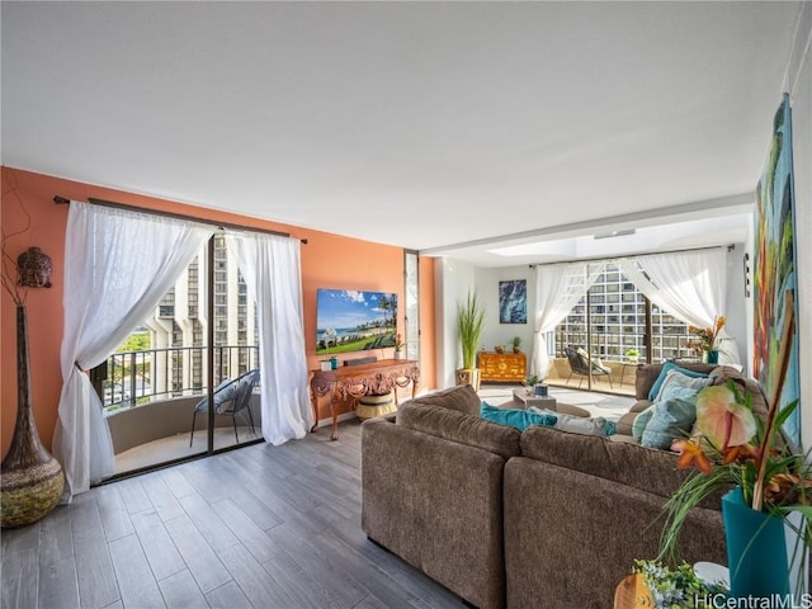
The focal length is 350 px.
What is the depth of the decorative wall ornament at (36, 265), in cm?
251.2
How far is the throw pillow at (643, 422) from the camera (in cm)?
253.5
